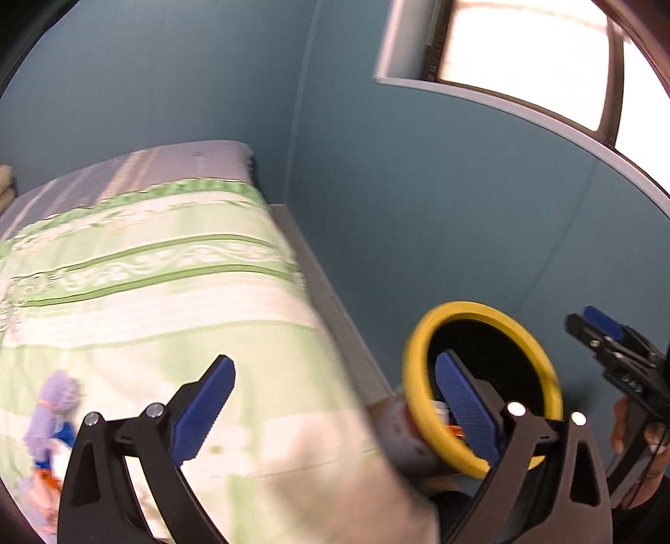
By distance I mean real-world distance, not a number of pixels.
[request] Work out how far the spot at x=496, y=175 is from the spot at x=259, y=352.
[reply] 48.0 centimeters
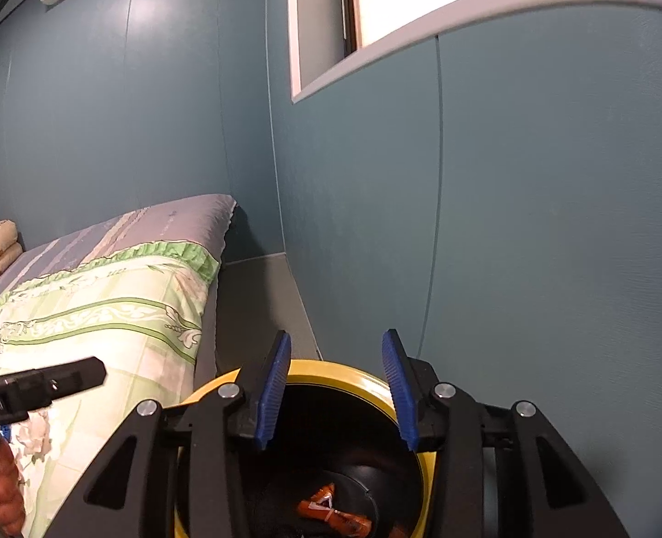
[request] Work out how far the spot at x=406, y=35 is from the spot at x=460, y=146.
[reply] 12.0 centimeters
